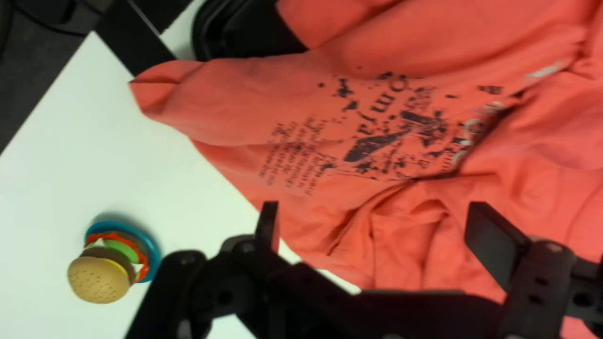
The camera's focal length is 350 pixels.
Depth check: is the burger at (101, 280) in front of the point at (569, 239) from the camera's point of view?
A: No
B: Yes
A
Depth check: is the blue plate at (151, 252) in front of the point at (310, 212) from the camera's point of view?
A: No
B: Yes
A
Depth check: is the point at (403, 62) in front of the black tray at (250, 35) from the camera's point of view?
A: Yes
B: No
A
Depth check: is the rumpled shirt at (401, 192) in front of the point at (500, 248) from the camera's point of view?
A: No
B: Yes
A
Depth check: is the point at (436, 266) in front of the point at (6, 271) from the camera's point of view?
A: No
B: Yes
B
